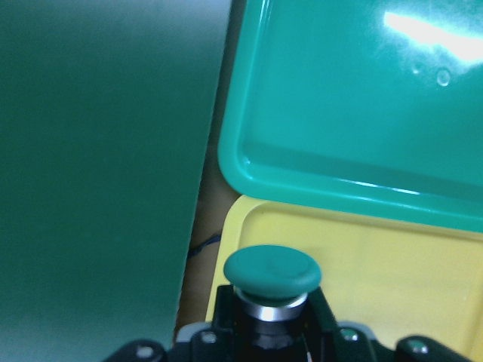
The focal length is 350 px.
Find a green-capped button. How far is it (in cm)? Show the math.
Pixel: (270, 271)
Edge pixels: (224, 272), (320, 272)
Apparent size = 320 - 224 = 96 px
Actual size ~ 3.9 cm
Distance = focal length * actual size / apparent size = 350 * 3.9 / 96 = 14.2 cm
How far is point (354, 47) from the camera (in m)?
0.289
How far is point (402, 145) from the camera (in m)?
0.312
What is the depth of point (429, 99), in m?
0.310
